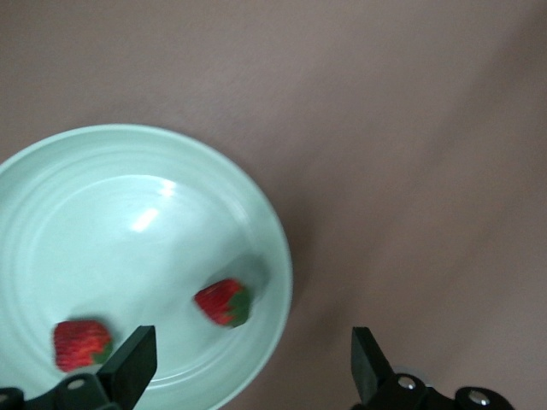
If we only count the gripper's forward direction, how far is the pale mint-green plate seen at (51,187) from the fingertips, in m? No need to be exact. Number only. 0.04
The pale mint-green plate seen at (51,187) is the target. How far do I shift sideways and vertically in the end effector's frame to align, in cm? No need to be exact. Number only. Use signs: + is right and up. (-13, 7)
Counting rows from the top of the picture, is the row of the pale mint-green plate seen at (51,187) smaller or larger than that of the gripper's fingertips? smaller
